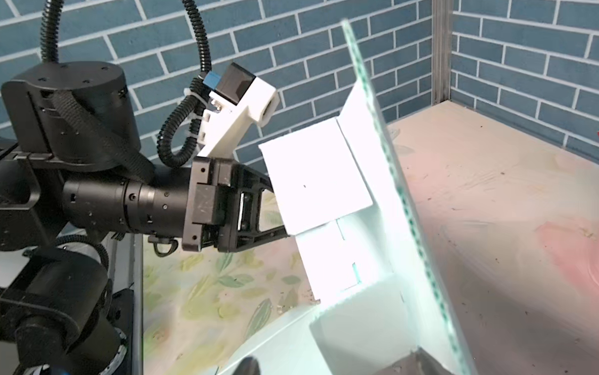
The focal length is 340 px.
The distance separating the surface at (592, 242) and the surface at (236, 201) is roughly 45.0 cm.
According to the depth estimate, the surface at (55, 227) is 28.0 cm from the camera.
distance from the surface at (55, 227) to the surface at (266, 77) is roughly 47.1 cm
